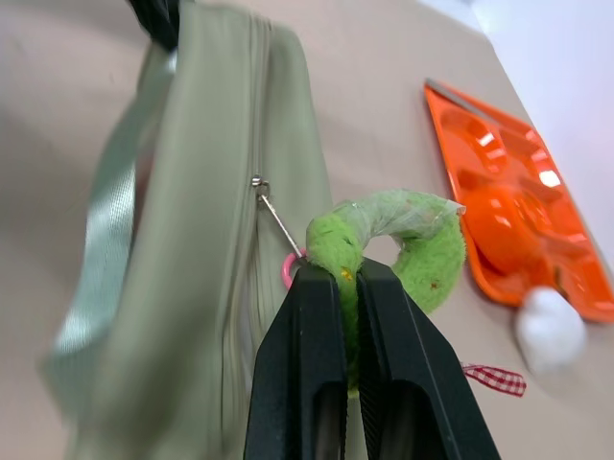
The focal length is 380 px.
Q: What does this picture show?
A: A dark two-fingered gripper is at a fuzzy green loop beside a pale green zippered bag, with an orange compartment tray nearby.
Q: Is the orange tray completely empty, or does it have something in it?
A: It has something in it, including a rounded orange object.
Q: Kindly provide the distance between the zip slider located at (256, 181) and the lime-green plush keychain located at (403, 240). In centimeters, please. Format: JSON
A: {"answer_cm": 6.8}
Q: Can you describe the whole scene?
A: A pale green bag with a zipper and a shiny strap is on the left of a beige surface, and a dark gripper reaches in from the bottom to a fuzzy green loop by the zipper. On the right is an orange tray with compartments, with a rounded orange object in it and a white object next to it. A piece of red and white checked ribbon is also visible.
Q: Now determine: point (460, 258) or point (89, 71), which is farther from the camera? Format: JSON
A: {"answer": "point (89, 71)"}
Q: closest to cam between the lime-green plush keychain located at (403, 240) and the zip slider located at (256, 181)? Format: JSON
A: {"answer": "lime-green plush keychain"}
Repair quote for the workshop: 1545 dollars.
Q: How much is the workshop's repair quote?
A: The repair quote is 1545 dollars.
